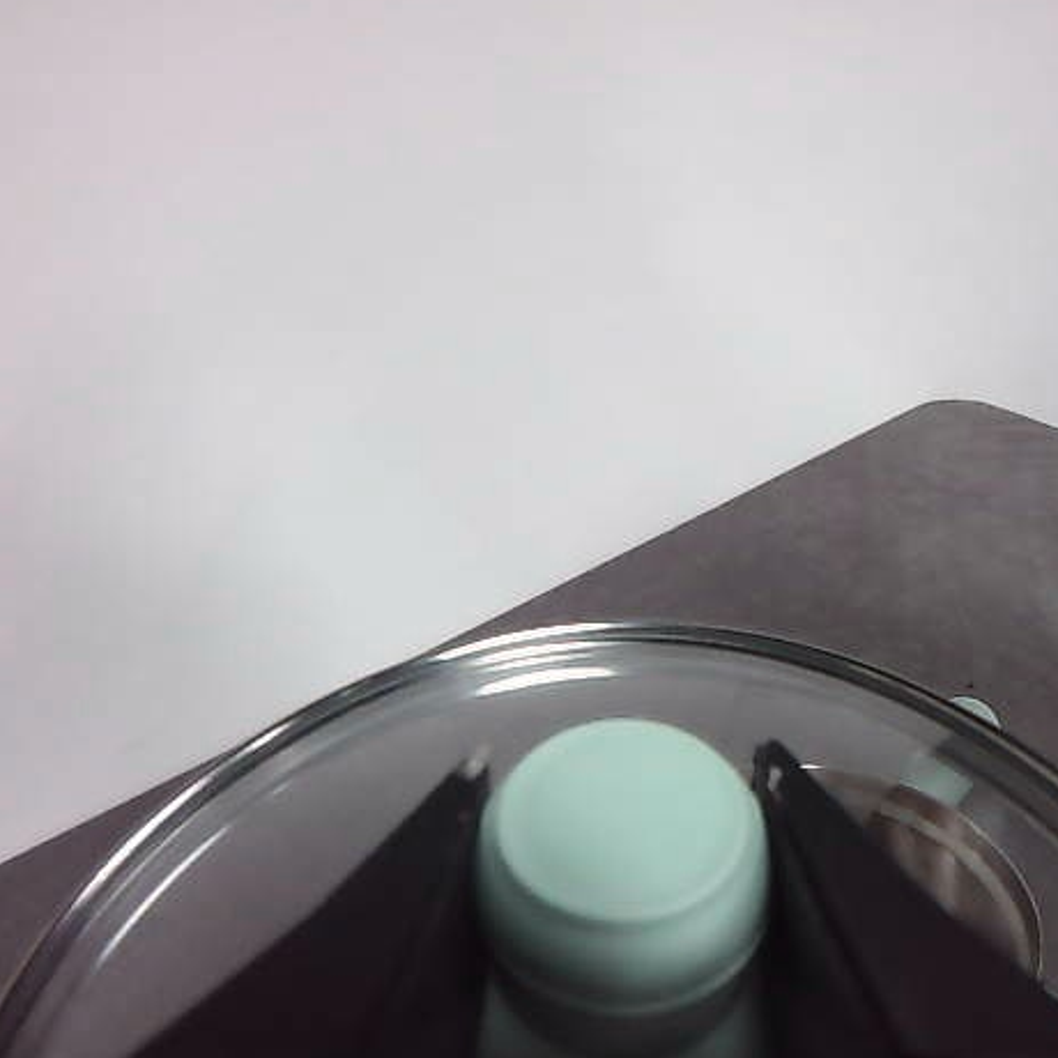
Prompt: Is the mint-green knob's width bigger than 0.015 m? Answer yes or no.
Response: Yes

